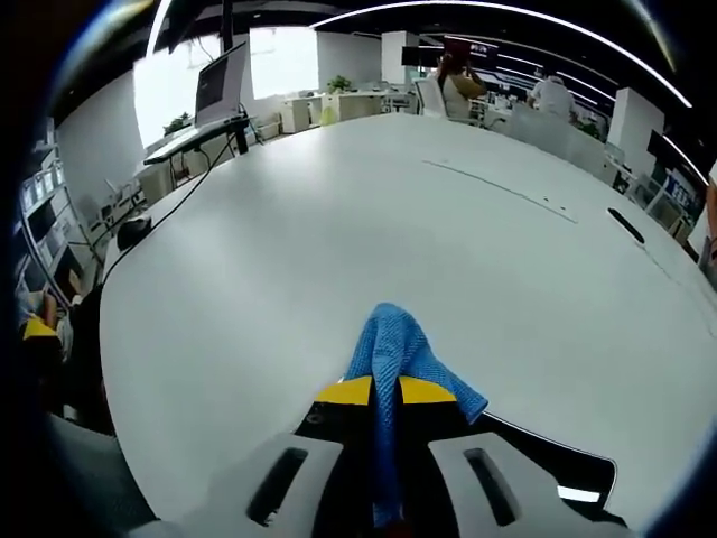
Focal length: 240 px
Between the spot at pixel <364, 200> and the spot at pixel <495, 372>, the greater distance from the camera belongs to the spot at pixel <364, 200>.
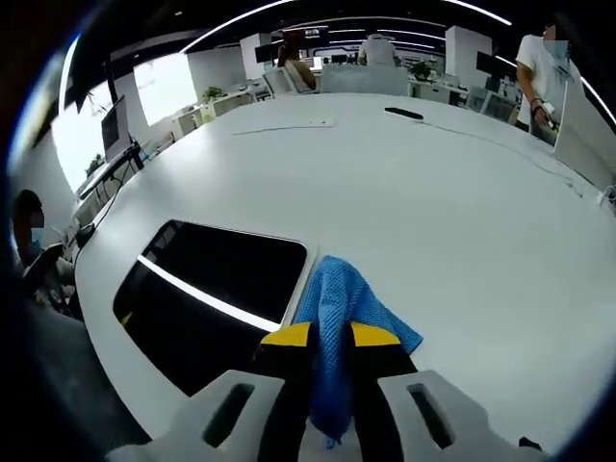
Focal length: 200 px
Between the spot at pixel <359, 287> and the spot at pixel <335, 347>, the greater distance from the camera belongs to the spot at pixel <359, 287>.
